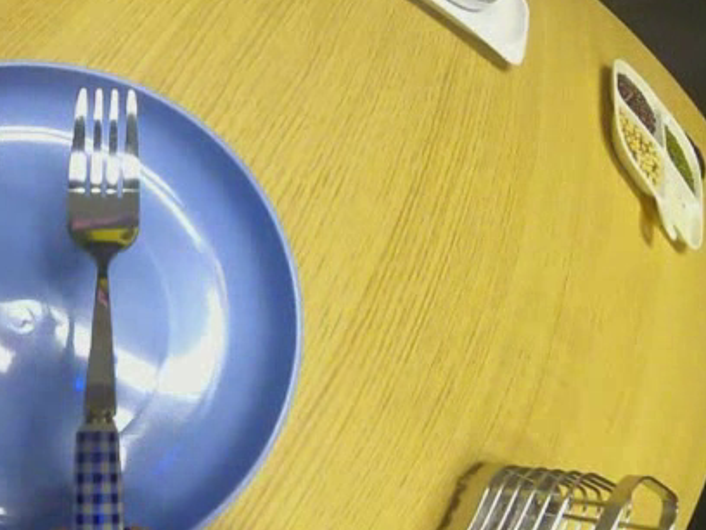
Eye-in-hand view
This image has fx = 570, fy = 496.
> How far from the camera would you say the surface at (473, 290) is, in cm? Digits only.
29.7
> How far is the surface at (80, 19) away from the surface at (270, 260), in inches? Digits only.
6.6
